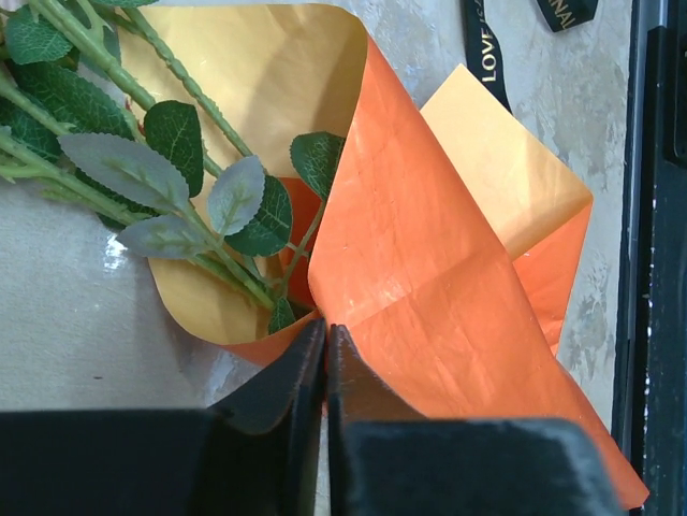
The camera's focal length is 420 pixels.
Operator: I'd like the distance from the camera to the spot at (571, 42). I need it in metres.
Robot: 0.336 m from the camera.
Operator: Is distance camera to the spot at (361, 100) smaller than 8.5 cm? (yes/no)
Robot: no
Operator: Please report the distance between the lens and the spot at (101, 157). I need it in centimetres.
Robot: It's 13.4 cm away.
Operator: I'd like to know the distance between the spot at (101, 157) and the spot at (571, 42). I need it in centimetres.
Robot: 36.0 cm or so.
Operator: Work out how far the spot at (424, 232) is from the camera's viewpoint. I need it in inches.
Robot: Around 6.9 in.
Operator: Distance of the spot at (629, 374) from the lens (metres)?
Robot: 0.348 m, roughly.
